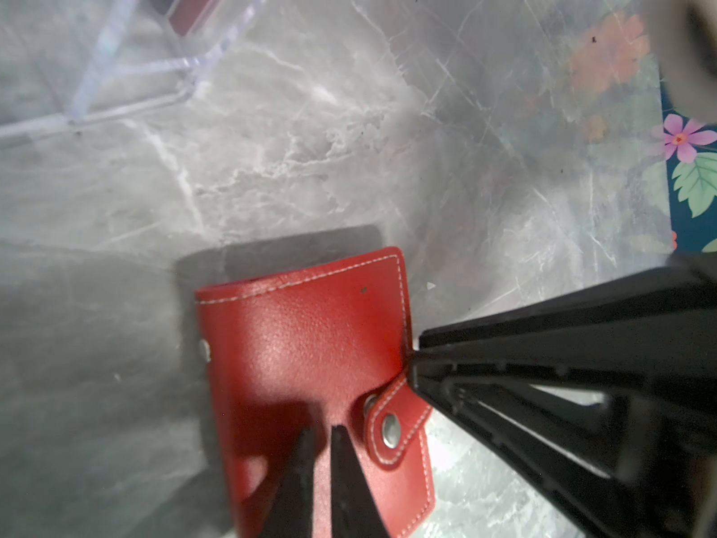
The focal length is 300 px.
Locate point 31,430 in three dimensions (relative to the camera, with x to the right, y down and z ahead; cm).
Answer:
(-8.0, 3.7, 6.5)

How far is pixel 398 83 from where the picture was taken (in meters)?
0.142

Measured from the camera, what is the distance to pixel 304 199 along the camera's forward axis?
11.1cm

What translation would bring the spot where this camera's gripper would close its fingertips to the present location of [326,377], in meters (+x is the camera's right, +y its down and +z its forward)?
(0.000, -0.018, 0.004)

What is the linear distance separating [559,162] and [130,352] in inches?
11.22

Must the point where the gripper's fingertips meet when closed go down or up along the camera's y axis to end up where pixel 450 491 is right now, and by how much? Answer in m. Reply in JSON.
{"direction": "down", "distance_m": 0.058}

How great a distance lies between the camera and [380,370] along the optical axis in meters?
0.111

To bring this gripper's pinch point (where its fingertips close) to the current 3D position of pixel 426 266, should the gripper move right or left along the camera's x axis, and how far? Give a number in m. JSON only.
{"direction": "right", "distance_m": 0.043}

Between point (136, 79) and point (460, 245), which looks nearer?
point (136, 79)

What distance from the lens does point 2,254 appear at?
6.3cm

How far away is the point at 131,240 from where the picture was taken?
0.078 m

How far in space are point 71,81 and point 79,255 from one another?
4.3 centimetres

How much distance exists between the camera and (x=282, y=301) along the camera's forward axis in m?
0.089

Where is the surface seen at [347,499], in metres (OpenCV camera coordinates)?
(-0.003, 0.048, 0.066)

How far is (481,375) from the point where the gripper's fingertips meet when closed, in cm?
5.4

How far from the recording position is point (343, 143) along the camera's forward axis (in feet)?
0.402

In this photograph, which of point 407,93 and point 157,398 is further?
point 407,93

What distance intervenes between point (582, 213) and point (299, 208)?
0.254 meters

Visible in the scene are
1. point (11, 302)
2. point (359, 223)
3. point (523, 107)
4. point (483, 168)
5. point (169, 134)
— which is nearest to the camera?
point (11, 302)

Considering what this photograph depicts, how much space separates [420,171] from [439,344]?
0.077 meters

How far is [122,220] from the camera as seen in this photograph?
0.077m

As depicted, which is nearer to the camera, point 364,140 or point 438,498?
point 364,140

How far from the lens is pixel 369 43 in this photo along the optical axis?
13.2cm

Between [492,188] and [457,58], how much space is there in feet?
0.226

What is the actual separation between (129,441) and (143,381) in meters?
0.015

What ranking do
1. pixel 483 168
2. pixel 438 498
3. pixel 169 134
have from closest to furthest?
pixel 169 134 → pixel 438 498 → pixel 483 168

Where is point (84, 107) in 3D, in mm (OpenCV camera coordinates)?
(-73, -40, 72)
